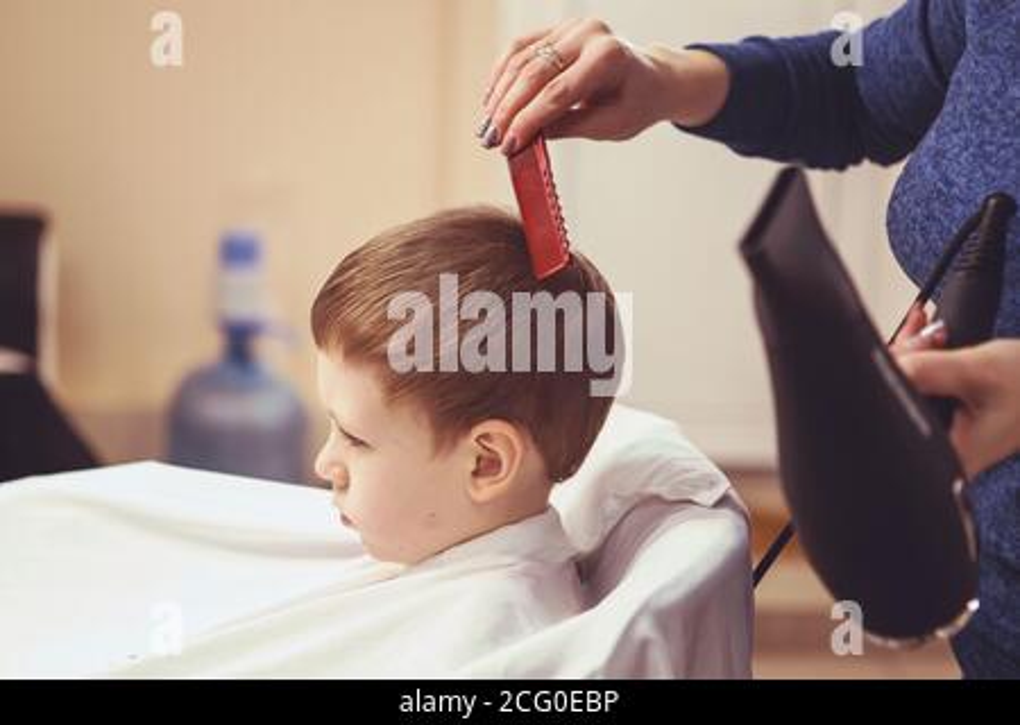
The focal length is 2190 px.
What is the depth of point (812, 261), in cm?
110.2
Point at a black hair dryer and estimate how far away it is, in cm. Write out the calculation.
Pixel: (860, 431)
Edge pixels: (783, 173), (923, 640)
Size in the image = √((923 - 783)² + (640 - 173)²) = 488 px
True size ≈ 24.7 cm
Distance = focal length · true size / size in the image = 2190 · 24.7 / 488 = 110.8 cm
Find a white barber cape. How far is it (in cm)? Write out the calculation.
Pixel: (397, 617)
Edge pixels: (116, 676), (574, 572)
Size in the image = √((574 - 116)² + (676 - 572)²) = 470 px
True size ≈ 29.4 cm
Distance = focal length · true size / size in the image = 2190 · 29.4 / 470 = 137.0 cm
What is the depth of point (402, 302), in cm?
141.2
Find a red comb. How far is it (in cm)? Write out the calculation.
Pixel: (540, 209)
Edge pixels: (529, 146), (551, 275)
Size in the image = √((551 - 529)² + (275 - 146)²) = 131 px
True size ≈ 8.0 cm
Distance = focal length · true size / size in the image = 2190 · 8.0 / 131 = 133.7 cm
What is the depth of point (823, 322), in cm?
109.9
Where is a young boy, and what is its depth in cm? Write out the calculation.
Pixel: (440, 456)
Edge pixels: (354, 674), (517, 220)
Size in the image = √((517 - 354)² + (674 - 220)²) = 482 px
True size ≈ 31.3 cm
Distance = focal length · true size / size in the image = 2190 · 31.3 / 482 = 142.2 cm
